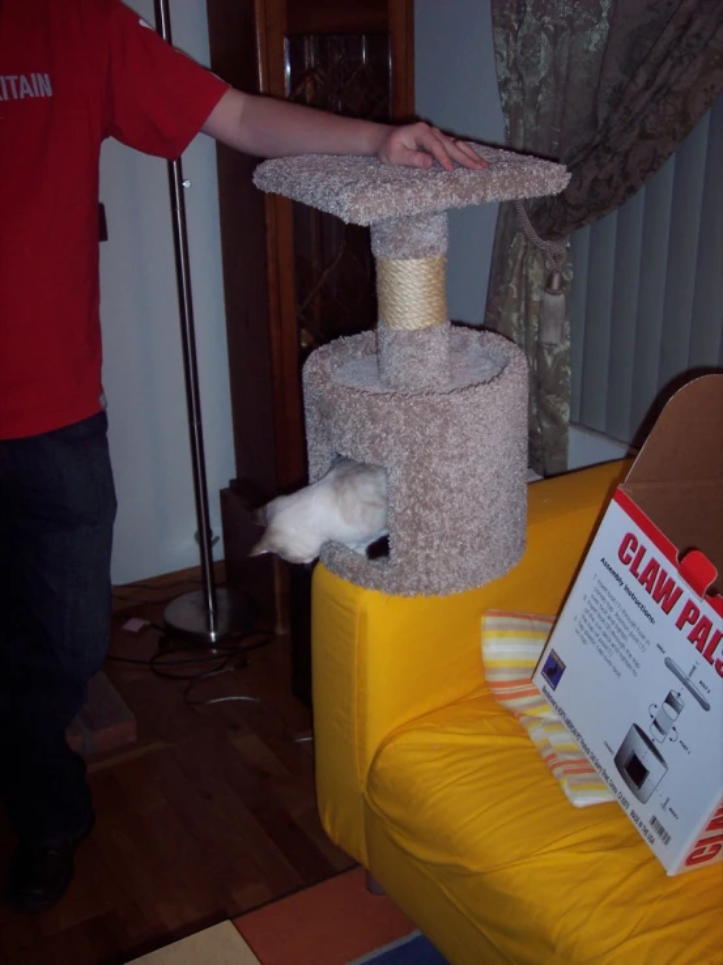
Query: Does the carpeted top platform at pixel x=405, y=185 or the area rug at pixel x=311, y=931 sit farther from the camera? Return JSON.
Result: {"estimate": "area rug"}
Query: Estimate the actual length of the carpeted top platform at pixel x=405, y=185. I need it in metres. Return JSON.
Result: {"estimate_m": 0.41}
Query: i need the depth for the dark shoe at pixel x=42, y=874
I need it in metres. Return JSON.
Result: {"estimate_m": 2.41}
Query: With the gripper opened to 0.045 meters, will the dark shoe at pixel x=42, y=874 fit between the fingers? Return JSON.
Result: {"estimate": false}
